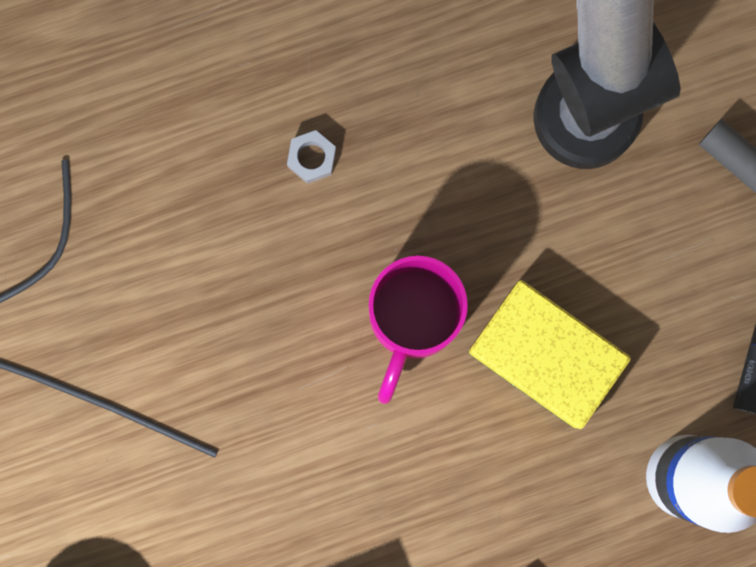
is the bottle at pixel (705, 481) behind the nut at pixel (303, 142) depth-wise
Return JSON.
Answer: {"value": false}
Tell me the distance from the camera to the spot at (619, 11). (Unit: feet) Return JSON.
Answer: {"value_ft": 3}
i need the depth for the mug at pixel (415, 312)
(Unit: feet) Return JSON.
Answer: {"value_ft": 4}
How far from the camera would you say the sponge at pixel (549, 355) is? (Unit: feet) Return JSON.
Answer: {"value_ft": 4}
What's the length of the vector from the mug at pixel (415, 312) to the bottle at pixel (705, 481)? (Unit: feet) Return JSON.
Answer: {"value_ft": 1}
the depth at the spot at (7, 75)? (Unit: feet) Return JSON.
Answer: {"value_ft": 4}
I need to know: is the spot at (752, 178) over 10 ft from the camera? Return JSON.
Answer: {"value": false}
